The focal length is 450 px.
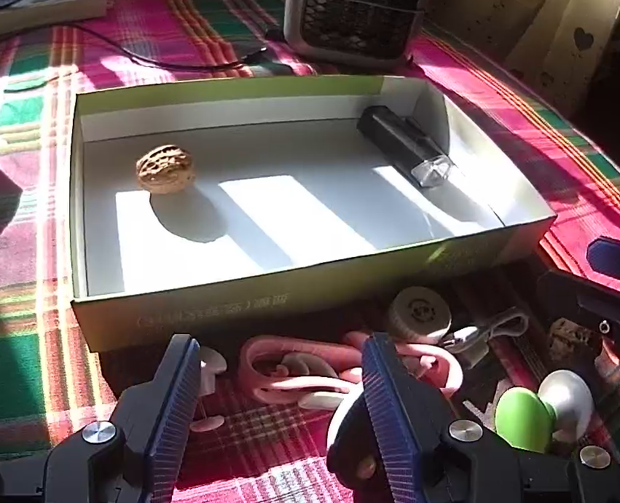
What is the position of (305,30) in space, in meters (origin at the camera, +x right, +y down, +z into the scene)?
(-0.001, -0.183, 0.340)

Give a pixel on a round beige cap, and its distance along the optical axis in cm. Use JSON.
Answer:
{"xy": [420, 312], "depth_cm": 18.5}

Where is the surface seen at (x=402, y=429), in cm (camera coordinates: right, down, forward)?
(1.8, 3.5, 8.2)

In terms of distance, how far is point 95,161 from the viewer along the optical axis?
23.0cm

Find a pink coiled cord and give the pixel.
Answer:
(280,377)

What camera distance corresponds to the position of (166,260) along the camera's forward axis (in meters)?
0.195

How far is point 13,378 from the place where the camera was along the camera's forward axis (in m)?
0.144

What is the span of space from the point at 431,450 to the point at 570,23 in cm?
97.9

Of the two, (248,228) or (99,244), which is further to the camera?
(248,228)

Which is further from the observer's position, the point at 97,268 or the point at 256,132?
the point at 256,132

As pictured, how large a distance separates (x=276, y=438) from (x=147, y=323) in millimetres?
63

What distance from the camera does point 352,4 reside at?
1.062 feet

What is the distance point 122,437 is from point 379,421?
5.7 centimetres

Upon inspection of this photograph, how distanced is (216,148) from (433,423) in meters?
0.214

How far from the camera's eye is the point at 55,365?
153mm

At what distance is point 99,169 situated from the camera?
22.6 centimetres

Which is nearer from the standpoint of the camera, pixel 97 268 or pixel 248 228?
pixel 97 268

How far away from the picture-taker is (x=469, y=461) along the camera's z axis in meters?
0.071

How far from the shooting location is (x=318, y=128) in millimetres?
289
